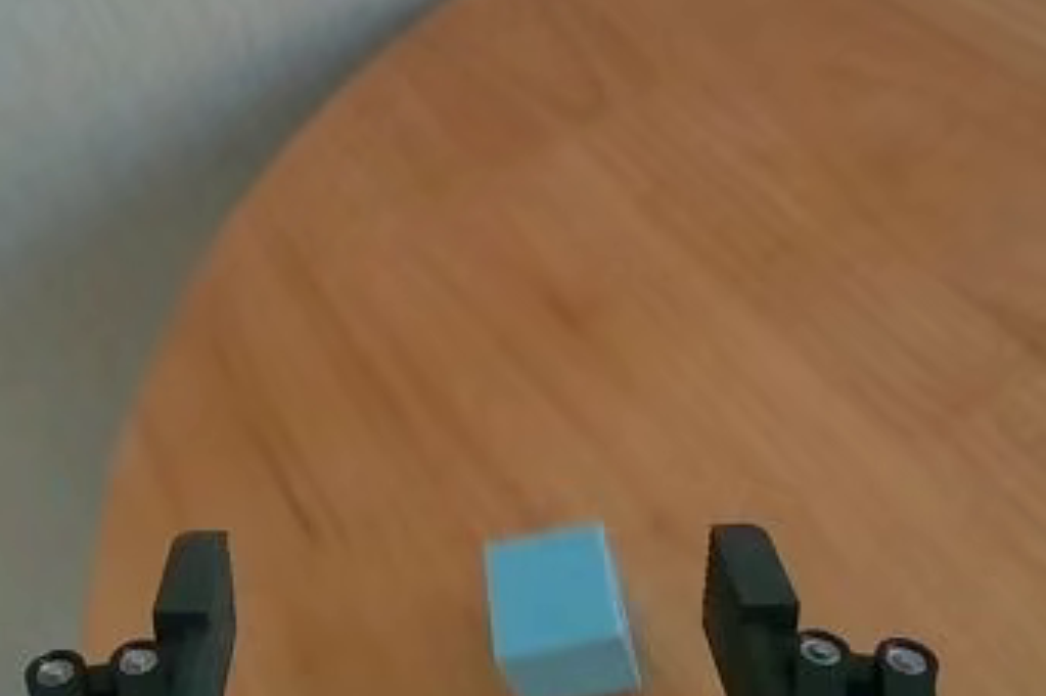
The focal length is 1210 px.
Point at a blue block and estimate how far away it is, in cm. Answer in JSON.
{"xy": [562, 639], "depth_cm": 27.6}
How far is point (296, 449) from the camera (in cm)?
37.5
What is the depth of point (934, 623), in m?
0.282
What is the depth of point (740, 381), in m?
0.343
